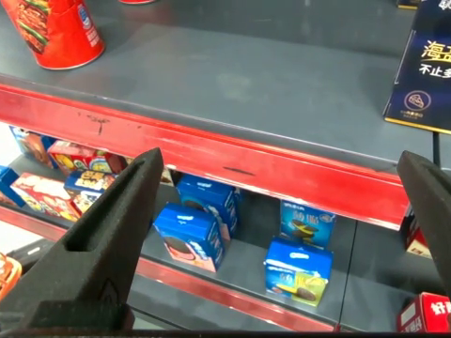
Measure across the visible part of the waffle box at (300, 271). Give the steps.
True size ≈ 9.9 cm
Edges: (264, 261), (328, 280)
Apparent size = √((328 - 264)² + (280 - 261)²) = 67 px
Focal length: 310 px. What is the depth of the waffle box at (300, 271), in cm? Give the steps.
Distance = focal length × true size / apparent size = 310 × 9.9 / 67 = 45.8 cm
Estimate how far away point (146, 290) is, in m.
0.68
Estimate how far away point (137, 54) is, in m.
0.32
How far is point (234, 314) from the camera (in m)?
0.64
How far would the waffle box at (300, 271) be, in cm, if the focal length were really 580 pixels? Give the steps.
Distance = focal length × true size / apparent size = 580 × 9.9 / 67 = 85.7 cm
